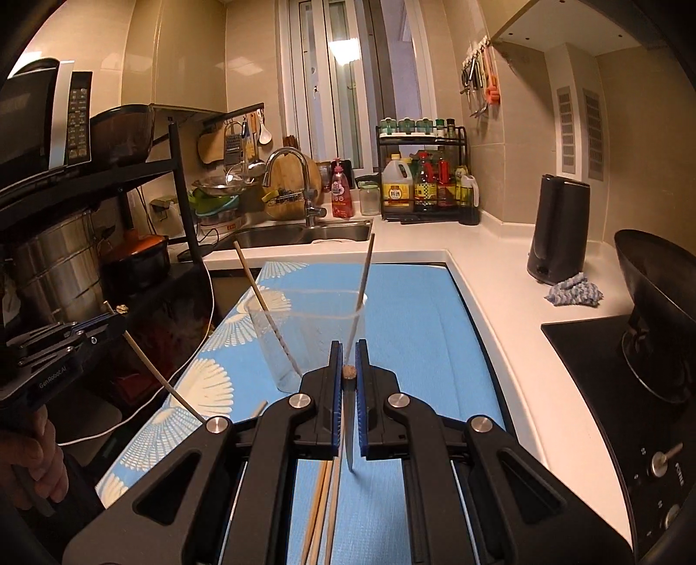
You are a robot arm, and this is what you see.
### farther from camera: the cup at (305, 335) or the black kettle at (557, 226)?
That's the black kettle.

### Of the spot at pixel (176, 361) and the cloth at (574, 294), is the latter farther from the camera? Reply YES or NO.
NO.

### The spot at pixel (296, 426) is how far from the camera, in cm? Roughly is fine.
About 7 cm.

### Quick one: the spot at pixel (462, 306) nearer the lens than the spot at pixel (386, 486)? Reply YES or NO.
NO.

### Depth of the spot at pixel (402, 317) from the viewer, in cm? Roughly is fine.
Estimated at 53 cm.

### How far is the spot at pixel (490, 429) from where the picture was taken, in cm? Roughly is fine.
About 6 cm.

